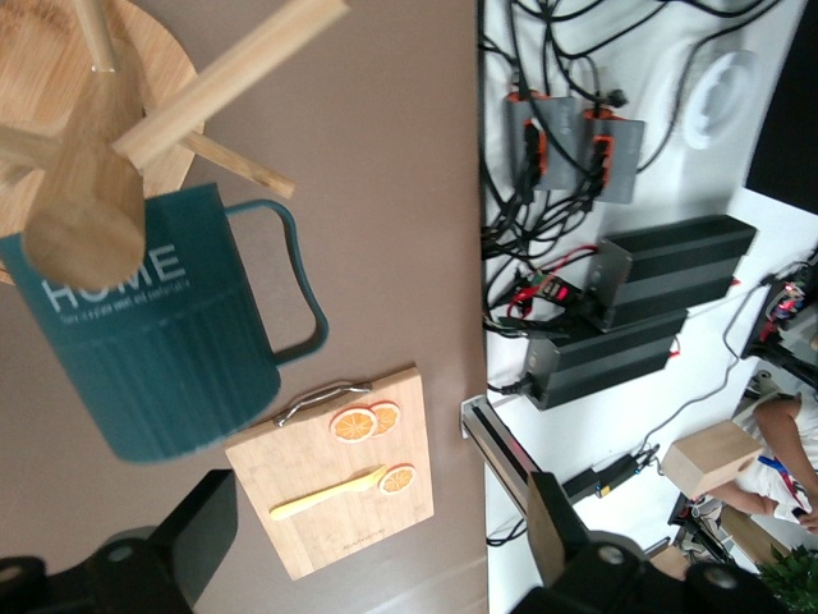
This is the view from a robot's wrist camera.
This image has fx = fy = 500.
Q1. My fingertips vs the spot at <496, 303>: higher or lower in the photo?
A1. lower

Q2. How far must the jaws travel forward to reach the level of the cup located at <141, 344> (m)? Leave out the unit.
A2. 0.014

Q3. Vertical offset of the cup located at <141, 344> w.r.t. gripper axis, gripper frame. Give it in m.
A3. up by 0.050

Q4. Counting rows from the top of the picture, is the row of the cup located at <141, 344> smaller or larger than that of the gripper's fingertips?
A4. smaller

